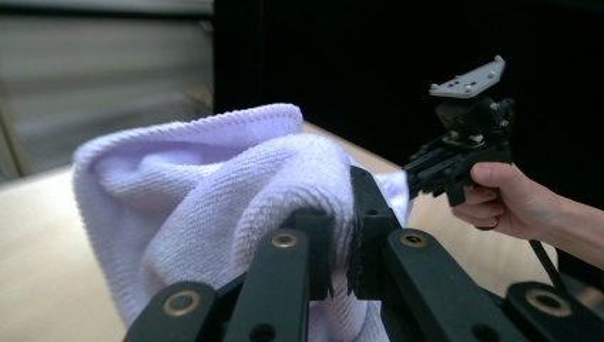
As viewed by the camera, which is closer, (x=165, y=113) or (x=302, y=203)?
(x=302, y=203)

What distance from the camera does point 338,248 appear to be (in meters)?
0.08

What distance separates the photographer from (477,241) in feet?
1.52

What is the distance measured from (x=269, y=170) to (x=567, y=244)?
14.01 inches

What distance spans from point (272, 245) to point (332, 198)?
23 mm

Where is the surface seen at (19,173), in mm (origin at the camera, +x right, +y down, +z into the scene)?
(-1139, 8, 1235)

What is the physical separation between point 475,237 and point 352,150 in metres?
0.27

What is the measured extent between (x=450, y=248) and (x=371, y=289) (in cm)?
41.7

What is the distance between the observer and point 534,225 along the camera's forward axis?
305 mm

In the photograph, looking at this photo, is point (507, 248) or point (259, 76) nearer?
point (507, 248)

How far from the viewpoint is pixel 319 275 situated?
7.7 centimetres

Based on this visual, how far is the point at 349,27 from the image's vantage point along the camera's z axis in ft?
3.26

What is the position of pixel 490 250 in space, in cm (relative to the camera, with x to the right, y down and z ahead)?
(27.7, 11.6, 45.1)

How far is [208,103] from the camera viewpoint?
2237 millimetres

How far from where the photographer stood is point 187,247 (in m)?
0.10

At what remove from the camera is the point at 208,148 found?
139 mm

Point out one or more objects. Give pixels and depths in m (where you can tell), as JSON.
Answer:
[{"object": "towel", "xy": [214, 185]}, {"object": "cloth", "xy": [341, 235], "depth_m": 0.083}]

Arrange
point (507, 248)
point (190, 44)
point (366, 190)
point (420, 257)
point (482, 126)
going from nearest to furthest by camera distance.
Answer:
1. point (420, 257)
2. point (366, 190)
3. point (482, 126)
4. point (507, 248)
5. point (190, 44)
